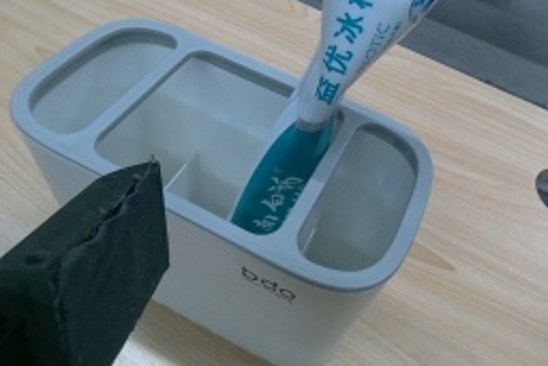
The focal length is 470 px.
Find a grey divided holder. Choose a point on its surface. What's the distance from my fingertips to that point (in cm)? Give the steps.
Where the fingertips would meet: at (357, 180), depth ≈ 11.2 cm
Grey divided holder: at (142, 95), depth ≈ 17.7 cm
Forward = object depth - fingertip depth = 17.7 - 11.2 = 6.5 cm
Right of the fingertips ≈ -7.7 cm
Down from the fingertips ≈ -2.9 cm
Straight-line distance = sqrt(forward^2 + right^2 + down^2) = sqrt(6.5^2 + (-7.7)^2 + (-2.9)^2) = 10.5 cm
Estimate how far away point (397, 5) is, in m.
0.125
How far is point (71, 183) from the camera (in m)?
0.168
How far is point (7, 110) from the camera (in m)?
0.297
